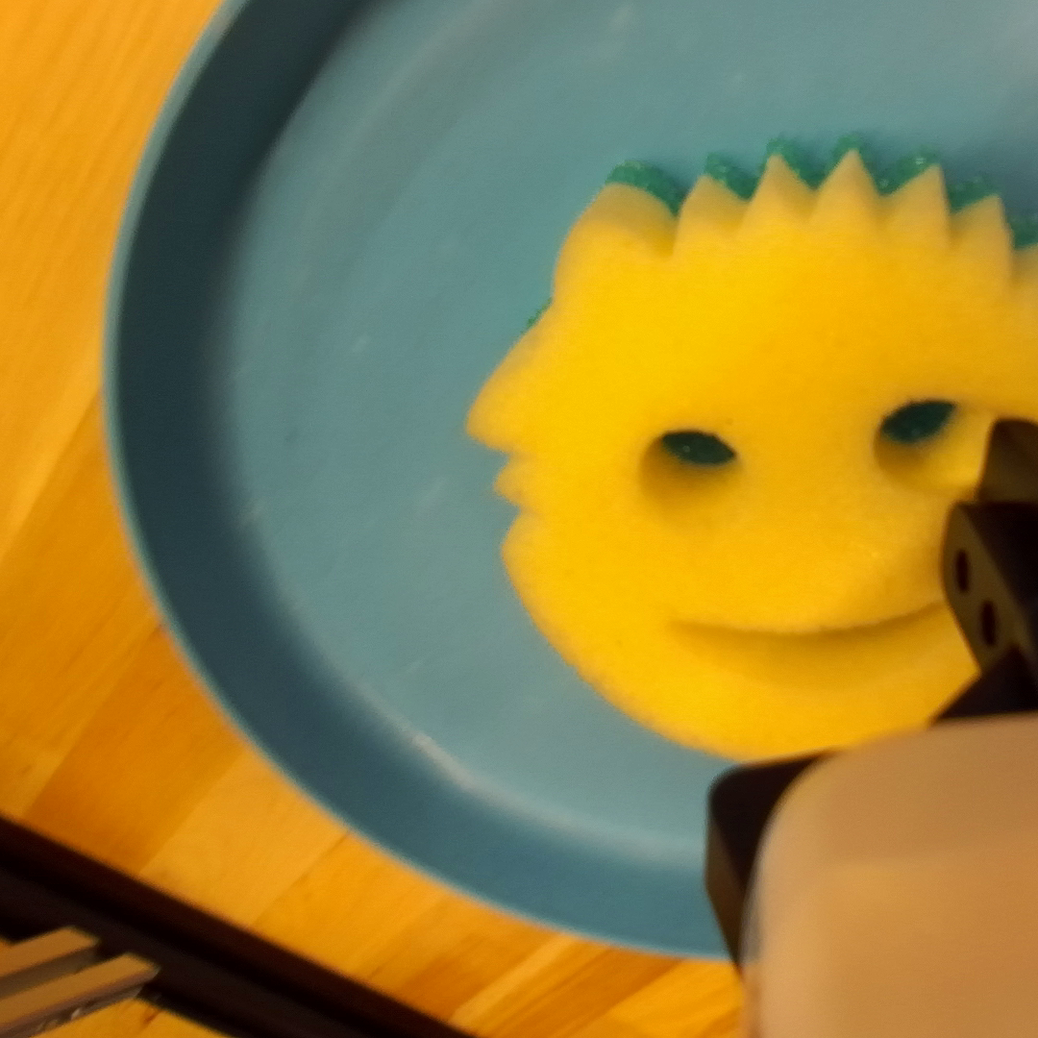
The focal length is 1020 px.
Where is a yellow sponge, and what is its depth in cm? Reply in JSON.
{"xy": [784, 356], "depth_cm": 14.5}
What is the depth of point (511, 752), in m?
0.253
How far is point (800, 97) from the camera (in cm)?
16.5
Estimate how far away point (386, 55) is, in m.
0.164
